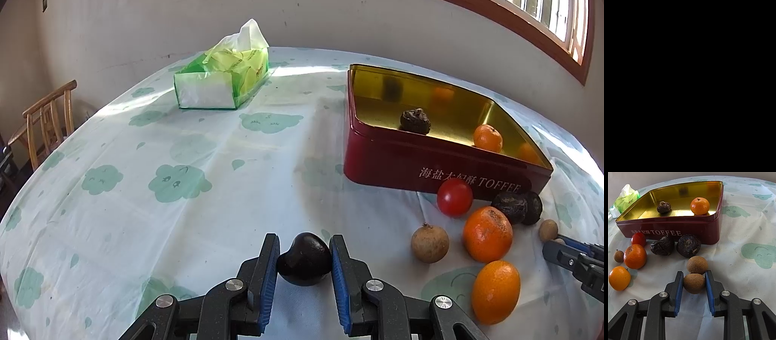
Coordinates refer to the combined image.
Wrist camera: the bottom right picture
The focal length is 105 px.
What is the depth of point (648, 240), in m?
0.195
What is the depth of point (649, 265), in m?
0.155
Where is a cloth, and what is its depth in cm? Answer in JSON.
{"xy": [771, 237], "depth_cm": 14.4}
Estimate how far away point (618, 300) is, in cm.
12.0
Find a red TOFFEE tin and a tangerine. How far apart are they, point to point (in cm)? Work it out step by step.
Red TOFFEE tin: pixel (678, 232), depth ≈ 15.8 cm
Tangerine: pixel (700, 206), depth ≈ 19.6 cm
Gap in the image plane ≈ 6.9 cm
Depth gap = 19.6 - 15.8 = 3.8 cm
Distance = √(gap in the image plane² + depth gap²) = √(6.9² + 3.8²) = 7.9 cm
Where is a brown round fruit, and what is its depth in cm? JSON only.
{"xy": [694, 283], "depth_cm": 10.5}
